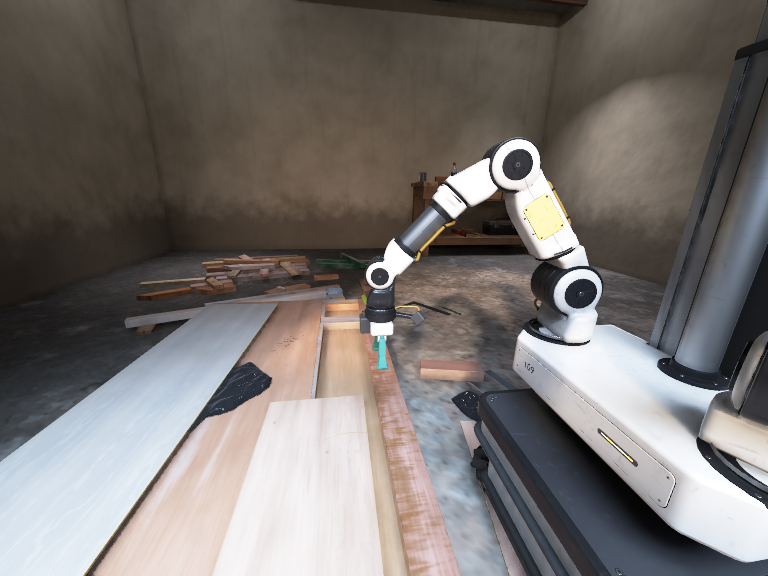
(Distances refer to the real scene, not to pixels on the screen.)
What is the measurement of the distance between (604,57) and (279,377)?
4.07 meters

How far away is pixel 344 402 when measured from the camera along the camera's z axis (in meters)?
0.91

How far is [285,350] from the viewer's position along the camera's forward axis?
120.9 centimetres

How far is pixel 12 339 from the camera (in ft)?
4.75

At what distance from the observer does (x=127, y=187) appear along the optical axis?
114.93 inches

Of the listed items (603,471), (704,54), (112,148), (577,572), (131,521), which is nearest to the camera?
(577,572)

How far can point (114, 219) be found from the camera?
8.980ft

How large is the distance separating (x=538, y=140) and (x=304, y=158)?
2.96 metres

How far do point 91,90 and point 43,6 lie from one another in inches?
20.35

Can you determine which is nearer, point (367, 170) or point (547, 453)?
point (547, 453)

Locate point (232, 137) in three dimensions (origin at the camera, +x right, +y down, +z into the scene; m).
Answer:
(-1.695, -1.684, 3.418)

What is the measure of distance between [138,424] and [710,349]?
1.21 metres

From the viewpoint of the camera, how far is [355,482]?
65.7 centimetres

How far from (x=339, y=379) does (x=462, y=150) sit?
3589 millimetres

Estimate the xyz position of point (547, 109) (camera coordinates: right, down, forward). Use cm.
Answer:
(203.5, -222.1, 380.2)

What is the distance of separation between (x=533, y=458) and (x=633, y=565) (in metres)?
0.17

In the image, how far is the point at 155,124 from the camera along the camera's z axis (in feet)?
10.76

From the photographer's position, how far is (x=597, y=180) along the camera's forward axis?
10.179 ft

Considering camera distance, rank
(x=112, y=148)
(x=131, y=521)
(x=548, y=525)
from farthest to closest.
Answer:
(x=112, y=148)
(x=131, y=521)
(x=548, y=525)

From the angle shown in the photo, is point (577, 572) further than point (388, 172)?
No

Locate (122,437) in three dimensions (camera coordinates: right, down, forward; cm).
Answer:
(-64.1, 36.6, 74.9)

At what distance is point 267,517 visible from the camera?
58.3 cm

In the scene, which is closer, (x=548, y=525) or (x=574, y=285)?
(x=548, y=525)
